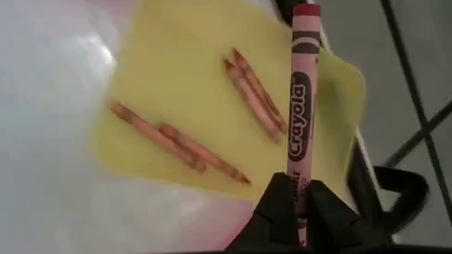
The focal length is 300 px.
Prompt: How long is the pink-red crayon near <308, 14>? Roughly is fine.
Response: 6 cm.

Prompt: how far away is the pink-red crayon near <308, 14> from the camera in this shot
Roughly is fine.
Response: 9 cm.

